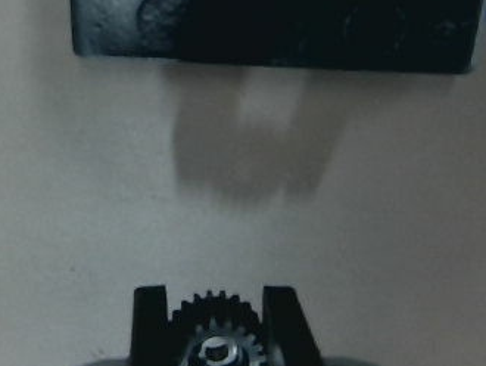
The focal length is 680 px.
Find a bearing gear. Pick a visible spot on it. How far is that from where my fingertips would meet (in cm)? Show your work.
Where the fingertips would meet: at (214, 329), depth ~ 16.0 cm
Bearing gear: at (218, 328), depth ~ 13.8 cm
Forward = object depth - fingertip depth = 13.8 - 16.0 = -2.2 cm
Right of the fingertips ~ -0.1 cm
Down from the fingertips ~ -0.8 cm
Distance = sqrt(forward**2 + right**2 + down**2) = sqrt((-2.2)**2 + (-0.1)**2 + (-0.8)**2) = 2.3 cm
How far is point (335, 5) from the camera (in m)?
0.147
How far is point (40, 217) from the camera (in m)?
0.191
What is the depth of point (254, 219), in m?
0.186
